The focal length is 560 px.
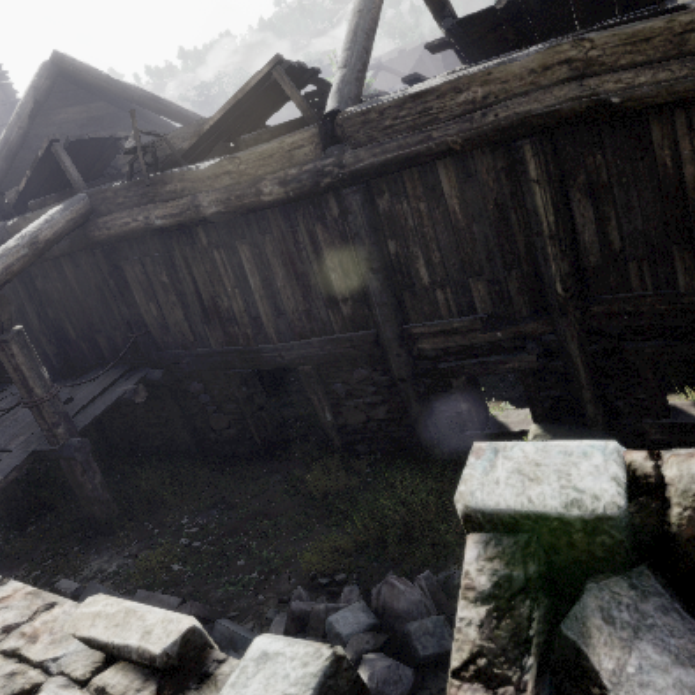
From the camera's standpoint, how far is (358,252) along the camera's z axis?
767 centimetres

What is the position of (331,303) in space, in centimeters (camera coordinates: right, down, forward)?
(-20, -67, 835)

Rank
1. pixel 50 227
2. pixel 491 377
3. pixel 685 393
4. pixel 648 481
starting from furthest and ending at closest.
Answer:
pixel 491 377 → pixel 50 227 → pixel 685 393 → pixel 648 481

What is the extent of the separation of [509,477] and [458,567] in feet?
17.1

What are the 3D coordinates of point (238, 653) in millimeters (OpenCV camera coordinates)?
(-1135, 3252, 6193)

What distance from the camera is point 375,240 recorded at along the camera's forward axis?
7.52 metres

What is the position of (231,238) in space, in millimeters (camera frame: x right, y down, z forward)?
(-1718, -1663, 8638)

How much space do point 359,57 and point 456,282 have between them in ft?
11.7

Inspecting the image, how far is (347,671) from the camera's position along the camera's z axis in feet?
7.78

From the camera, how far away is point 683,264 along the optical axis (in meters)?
6.07

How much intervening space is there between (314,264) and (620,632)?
718cm

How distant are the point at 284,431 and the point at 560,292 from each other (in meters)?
6.29

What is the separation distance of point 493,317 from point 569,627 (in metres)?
6.20

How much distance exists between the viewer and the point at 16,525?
34.1 feet

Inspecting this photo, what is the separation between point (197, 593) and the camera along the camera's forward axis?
7.32 meters

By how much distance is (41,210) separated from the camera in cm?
1001

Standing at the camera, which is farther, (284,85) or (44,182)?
(44,182)

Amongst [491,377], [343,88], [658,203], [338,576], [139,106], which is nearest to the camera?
[658,203]

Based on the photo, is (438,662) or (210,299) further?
(210,299)

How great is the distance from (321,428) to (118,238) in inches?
188

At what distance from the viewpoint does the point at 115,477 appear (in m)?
11.3

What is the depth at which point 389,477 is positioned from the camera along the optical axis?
26.0ft

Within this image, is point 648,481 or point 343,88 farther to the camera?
point 343,88
